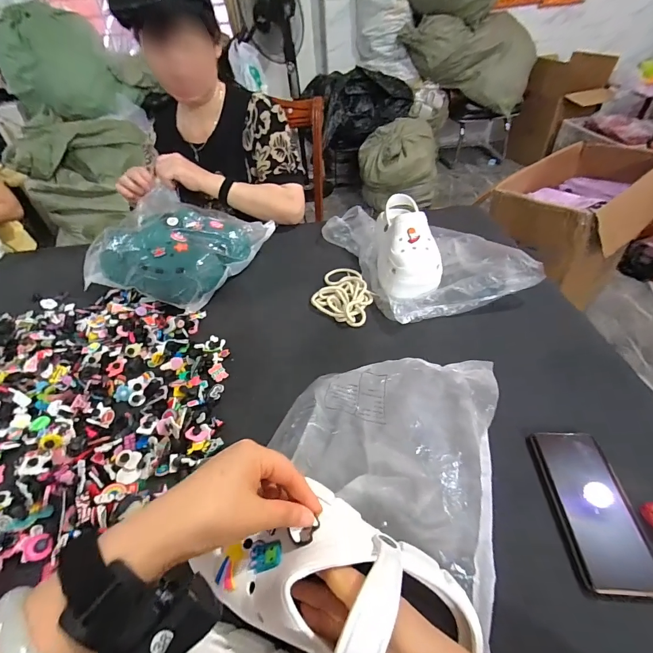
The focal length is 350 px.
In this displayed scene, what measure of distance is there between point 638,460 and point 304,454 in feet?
1.449

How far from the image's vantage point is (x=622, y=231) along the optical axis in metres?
1.228

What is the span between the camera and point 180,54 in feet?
2.339

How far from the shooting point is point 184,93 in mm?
759

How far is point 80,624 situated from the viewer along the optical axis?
185mm

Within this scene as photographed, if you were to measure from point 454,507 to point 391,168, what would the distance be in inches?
88.11

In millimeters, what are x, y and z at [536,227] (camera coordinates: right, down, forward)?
(750, -354, 1254)

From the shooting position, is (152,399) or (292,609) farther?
(152,399)

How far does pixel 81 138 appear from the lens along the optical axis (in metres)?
1.847

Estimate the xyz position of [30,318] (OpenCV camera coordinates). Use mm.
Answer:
(-565, -16, 672)

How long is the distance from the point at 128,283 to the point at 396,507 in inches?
24.57

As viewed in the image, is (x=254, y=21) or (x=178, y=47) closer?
(x=178, y=47)

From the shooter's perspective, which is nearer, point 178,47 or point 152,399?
point 152,399

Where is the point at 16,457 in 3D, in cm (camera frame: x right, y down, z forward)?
(-41.8, 17.7, 47.4)

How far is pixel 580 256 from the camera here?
1.190 meters

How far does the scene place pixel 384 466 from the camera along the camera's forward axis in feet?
1.325

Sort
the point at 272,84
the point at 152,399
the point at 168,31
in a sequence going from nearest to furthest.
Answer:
the point at 152,399, the point at 168,31, the point at 272,84

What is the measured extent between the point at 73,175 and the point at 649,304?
2.967 metres

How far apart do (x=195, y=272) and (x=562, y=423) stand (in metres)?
0.672

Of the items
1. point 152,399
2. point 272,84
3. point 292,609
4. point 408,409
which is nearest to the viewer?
point 292,609

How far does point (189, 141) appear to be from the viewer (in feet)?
2.911

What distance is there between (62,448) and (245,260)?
1.473 ft

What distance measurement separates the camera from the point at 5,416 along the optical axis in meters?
0.517
